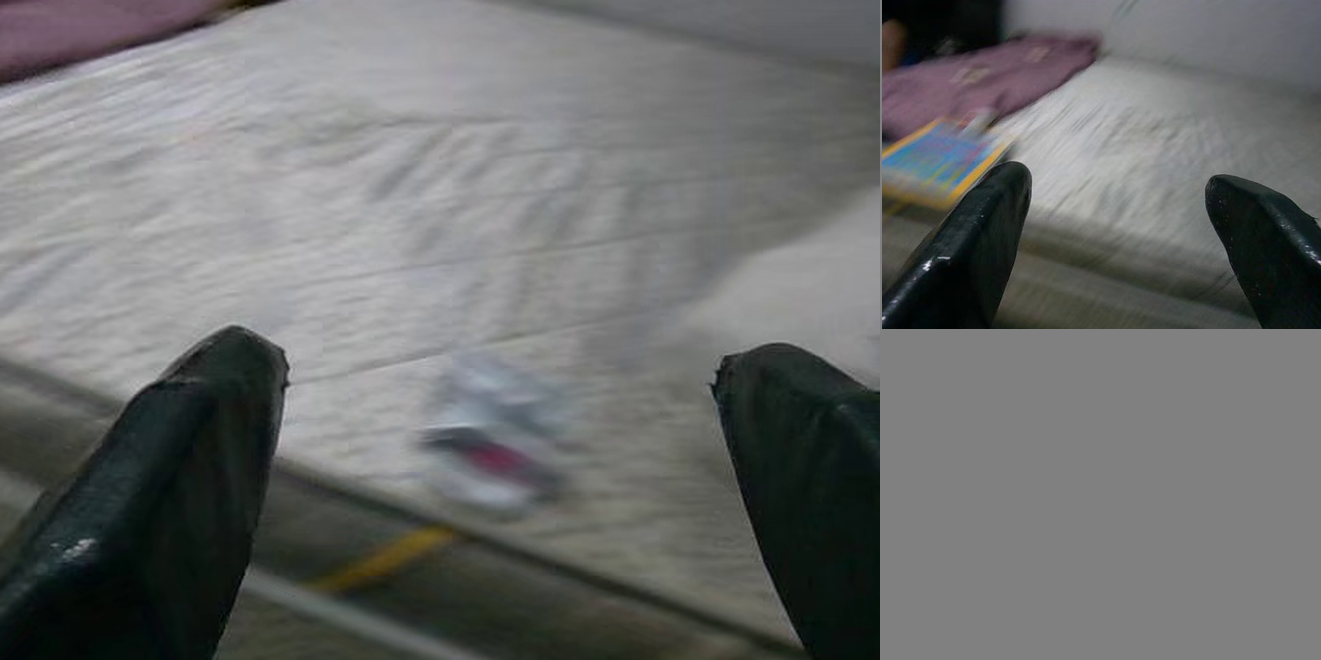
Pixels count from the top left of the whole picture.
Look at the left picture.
Estimate depth: the spot at pixel column 627, row 470. Use cm. Tell me briefly.
Answer: 37.3cm, roughly.
Work out how far the small wrapper near column 492, row 433 is from the camera's viewpoint. Use cm. Tell me briefly.
Answer: 38.2cm.
Is the spot at pixel column 41, row 370 or the spot at pixel column 797, row 555 the nearer one? Tell me briefly.
Answer: Looks like the spot at pixel column 797, row 555.
How far apart, point to point, are the spot at pixel column 627, row 470 and the small wrapper near column 492, row 433, in cm? Tell me briefly.
Answer: About 7.9cm apart.
